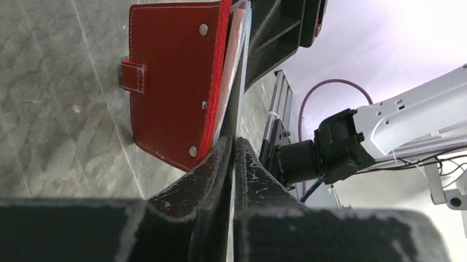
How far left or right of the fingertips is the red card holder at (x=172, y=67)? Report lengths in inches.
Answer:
1.6 in to the left to line up with the red card holder at (x=172, y=67).
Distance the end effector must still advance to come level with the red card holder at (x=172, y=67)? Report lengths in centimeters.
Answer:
About 6.2 cm along the axis.
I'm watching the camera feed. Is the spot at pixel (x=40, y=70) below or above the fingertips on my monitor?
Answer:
The spot at pixel (x=40, y=70) appears above the fingertips in the camera image.
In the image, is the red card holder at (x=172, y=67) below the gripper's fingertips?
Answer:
No.
